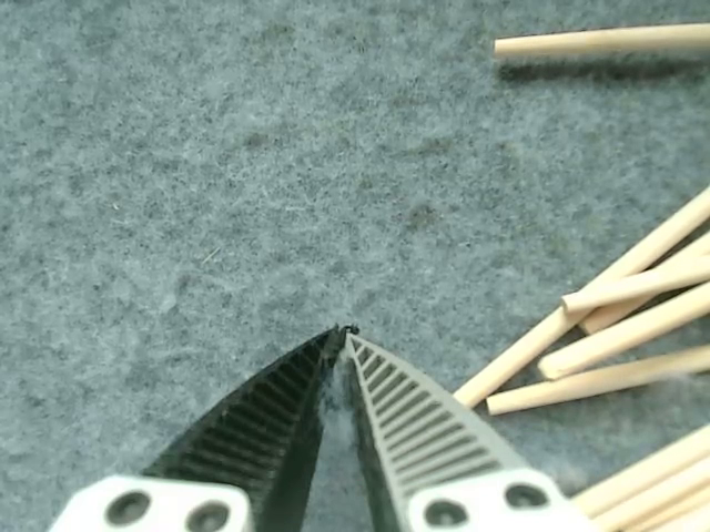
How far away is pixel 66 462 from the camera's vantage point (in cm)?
13.8

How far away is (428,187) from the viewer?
0.432 feet

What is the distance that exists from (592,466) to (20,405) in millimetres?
153

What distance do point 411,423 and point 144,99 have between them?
0.117 metres

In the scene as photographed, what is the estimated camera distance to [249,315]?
5.31 inches

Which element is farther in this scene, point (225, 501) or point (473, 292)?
point (473, 292)

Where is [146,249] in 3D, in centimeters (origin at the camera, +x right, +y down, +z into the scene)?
(-5.8, -0.4, 14.0)

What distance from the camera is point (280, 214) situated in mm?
136

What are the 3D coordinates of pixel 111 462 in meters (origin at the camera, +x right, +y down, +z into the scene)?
(-0.066, 0.054, 0.136)

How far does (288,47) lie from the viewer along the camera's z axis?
140mm

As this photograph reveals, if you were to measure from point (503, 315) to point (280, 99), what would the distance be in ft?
0.274

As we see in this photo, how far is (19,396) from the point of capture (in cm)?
14.1

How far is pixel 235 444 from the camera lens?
0.286 feet

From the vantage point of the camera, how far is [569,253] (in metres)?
0.126

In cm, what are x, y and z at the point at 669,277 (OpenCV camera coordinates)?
(7.1, 0.3, 11.3)

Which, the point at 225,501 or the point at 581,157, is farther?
the point at 581,157

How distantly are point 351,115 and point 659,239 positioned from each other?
83mm

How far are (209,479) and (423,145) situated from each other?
9.4 centimetres

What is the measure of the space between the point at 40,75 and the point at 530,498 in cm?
16.8

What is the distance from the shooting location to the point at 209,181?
0.140 meters
